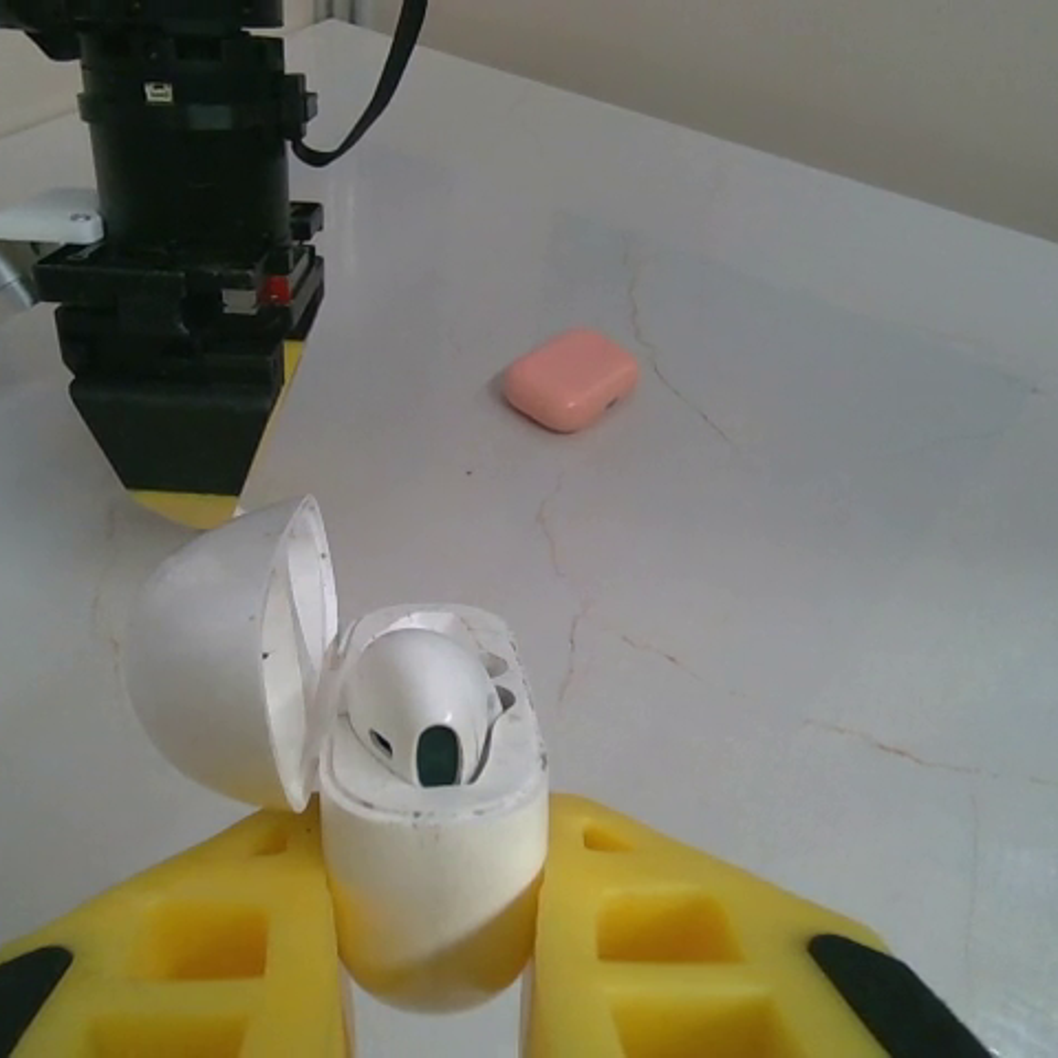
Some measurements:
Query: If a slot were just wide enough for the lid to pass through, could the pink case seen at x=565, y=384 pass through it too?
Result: No.
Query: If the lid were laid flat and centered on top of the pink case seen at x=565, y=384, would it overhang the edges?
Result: No.
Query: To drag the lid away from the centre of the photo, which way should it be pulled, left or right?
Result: Left.
